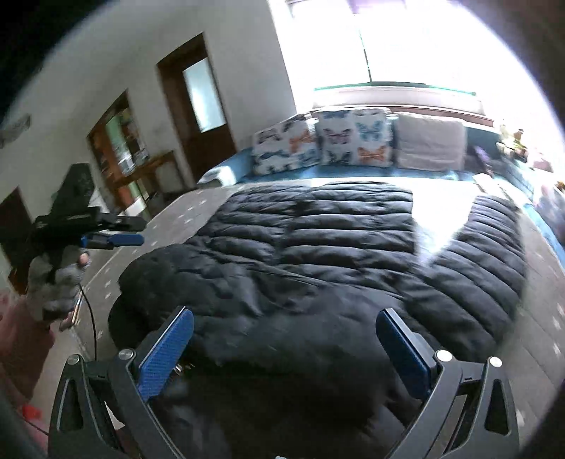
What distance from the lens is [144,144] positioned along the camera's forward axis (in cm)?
275.9

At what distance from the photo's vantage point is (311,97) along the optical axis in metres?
2.27

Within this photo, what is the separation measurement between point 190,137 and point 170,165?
578 mm

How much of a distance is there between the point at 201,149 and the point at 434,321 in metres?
3.23

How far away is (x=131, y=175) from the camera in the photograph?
2382 mm

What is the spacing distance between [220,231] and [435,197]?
50.0 cm

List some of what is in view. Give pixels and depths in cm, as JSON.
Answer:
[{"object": "wooden door", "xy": [198, 117], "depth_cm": 253.7}, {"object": "white pillow", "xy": [431, 141], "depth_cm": 132.5}]

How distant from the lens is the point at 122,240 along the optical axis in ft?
0.83

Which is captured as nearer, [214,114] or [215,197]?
[215,197]

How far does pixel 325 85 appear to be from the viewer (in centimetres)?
222.6

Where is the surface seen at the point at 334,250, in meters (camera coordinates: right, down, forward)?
(0.075, 0.010, 0.310)

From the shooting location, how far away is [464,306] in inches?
6.04

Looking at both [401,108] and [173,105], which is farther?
[173,105]

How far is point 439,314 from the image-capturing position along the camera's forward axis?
0.533 ft

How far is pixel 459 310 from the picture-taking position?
0.498 ft

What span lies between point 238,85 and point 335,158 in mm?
1334

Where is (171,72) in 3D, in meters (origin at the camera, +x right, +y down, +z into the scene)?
(-1.554, -2.362, 2.006)

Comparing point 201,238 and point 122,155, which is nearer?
point 201,238
